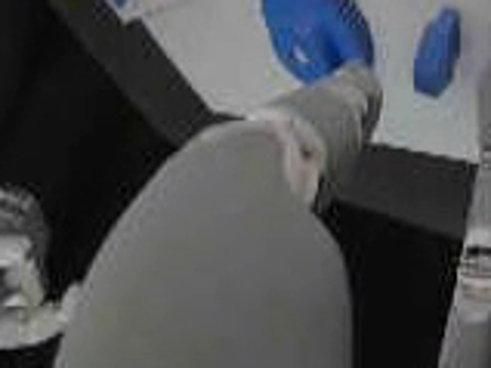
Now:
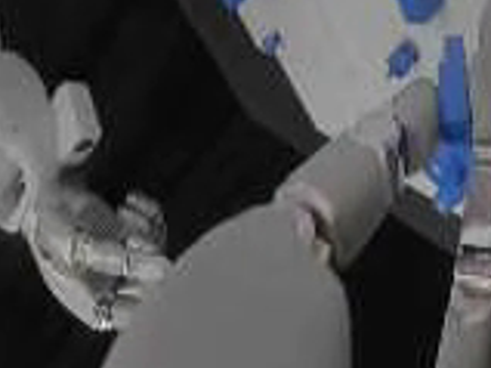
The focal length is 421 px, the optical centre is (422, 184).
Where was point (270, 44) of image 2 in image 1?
out of view
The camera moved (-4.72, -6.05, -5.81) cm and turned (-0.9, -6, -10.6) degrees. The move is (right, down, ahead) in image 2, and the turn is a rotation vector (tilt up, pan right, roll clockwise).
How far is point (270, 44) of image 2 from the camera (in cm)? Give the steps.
Same point in image 1: out of view, so can't triangulate
Depth by eye ≈ 31.9 cm
